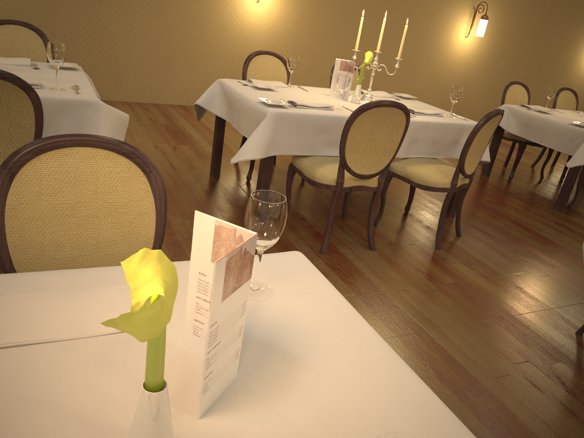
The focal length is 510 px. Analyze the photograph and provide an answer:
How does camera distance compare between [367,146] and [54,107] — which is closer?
[54,107]

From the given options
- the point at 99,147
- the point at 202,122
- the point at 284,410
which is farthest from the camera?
the point at 202,122

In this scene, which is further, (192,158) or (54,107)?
(192,158)

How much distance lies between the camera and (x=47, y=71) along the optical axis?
9.70 feet

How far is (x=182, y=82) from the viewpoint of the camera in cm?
603

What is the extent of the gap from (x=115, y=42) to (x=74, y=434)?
557cm

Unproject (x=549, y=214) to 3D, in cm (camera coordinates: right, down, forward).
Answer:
(229, -4, 450)

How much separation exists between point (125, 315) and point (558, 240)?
4083mm

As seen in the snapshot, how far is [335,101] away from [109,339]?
118 inches

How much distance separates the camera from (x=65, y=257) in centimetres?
134

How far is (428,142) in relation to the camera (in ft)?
11.6

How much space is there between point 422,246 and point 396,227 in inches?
11.6

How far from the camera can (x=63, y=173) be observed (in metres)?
1.29

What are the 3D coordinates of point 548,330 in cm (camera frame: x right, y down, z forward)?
(135, 59, 266)

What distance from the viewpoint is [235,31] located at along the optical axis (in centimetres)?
604

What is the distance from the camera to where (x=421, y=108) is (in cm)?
397

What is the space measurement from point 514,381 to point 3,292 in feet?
6.70

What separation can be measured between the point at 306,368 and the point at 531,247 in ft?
10.8

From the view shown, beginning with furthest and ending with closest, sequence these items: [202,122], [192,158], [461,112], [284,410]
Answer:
[461,112] → [202,122] → [192,158] → [284,410]

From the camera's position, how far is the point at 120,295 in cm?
99

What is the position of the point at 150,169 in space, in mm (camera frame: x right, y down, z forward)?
(-388, -137, 1385)

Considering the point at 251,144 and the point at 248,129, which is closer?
the point at 251,144

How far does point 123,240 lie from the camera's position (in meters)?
1.40
